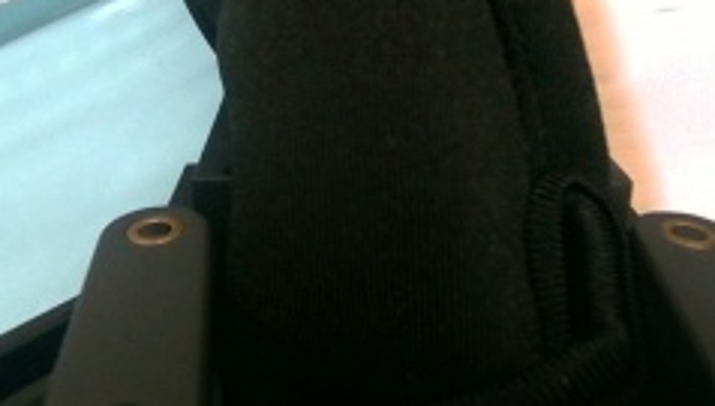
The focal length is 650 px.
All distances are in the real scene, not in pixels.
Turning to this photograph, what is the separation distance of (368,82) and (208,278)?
0.091 ft

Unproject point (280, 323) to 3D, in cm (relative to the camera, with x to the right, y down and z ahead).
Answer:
(-0.8, 1.3, 7.3)

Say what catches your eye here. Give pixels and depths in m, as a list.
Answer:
- black glove (383, 43): 0.073 m

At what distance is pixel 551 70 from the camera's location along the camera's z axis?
0.261 ft

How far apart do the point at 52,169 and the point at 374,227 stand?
8.32 inches

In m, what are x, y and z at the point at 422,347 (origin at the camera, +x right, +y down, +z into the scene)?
(0.007, 0.015, 0.071)

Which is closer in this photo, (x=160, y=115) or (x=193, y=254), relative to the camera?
(x=193, y=254)

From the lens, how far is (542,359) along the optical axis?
73 millimetres

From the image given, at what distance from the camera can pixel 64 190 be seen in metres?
0.244

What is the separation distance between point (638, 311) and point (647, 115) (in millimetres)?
184

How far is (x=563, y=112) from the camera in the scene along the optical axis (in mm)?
81

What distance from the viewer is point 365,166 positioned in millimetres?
72

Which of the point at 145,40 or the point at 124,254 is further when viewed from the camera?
the point at 145,40

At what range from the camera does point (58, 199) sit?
24.3cm

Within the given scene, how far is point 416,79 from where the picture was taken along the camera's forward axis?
0.073 meters

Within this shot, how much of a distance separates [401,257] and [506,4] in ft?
0.108

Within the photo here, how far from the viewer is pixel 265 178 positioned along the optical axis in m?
0.075
